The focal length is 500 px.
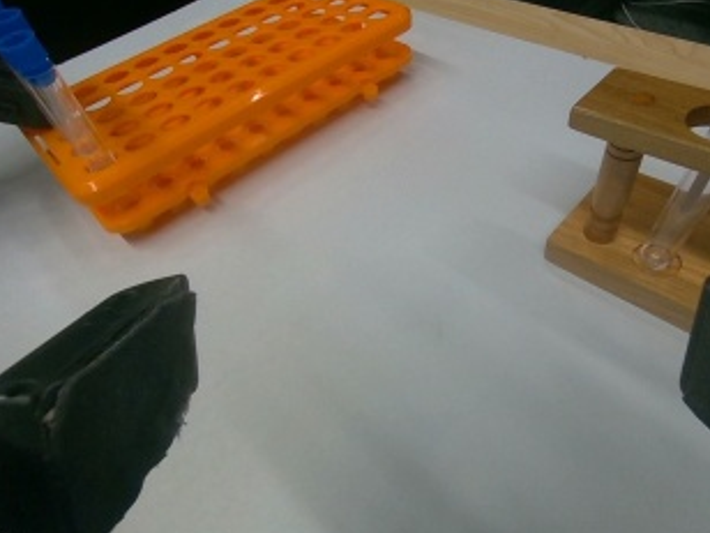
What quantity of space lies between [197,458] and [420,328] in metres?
0.108

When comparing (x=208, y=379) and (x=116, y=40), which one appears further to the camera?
(x=116, y=40)

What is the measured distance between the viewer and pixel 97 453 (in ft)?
0.210

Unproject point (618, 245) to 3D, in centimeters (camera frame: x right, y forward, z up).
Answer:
(12.0, 21.9, 0.9)

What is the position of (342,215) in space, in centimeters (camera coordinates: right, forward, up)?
(-0.7, 28.6, 2.9)

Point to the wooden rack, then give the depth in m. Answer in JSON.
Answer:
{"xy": [708, 164], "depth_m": 0.153}

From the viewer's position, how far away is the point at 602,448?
0.588 feet

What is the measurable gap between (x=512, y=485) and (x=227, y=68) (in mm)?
287

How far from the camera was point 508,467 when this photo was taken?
0.182 metres

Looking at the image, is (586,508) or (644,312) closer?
(586,508)

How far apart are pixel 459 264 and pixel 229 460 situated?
0.137 meters

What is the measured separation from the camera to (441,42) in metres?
0.400

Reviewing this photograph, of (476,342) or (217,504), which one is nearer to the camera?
(217,504)

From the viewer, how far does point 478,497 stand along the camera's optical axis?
0.177 m

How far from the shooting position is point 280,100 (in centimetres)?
30.7

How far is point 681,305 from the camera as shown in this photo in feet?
0.642

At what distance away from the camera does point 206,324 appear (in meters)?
0.253

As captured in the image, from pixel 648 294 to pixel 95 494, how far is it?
21.2 centimetres
